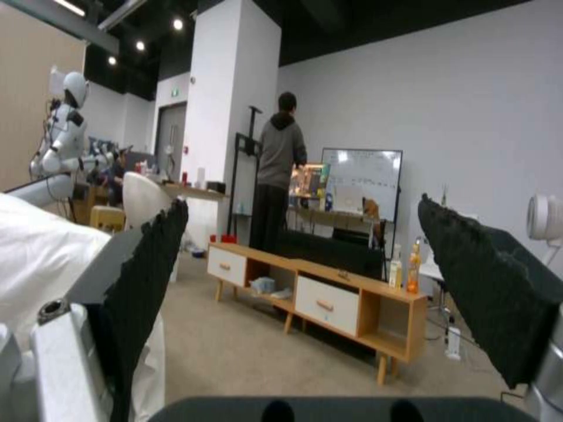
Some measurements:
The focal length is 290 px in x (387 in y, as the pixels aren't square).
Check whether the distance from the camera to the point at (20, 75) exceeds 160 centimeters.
yes
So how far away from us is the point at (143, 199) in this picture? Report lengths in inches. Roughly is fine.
Approximately 113 inches.
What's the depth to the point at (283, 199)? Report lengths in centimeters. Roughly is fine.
Roughly 296 centimeters from the viewpoint.
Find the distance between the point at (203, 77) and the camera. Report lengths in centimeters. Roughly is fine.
Its depth is about 487 centimeters.
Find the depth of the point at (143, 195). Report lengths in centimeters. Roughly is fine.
It's 286 centimeters away.
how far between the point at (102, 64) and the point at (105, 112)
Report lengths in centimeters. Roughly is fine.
Around 86 centimeters.
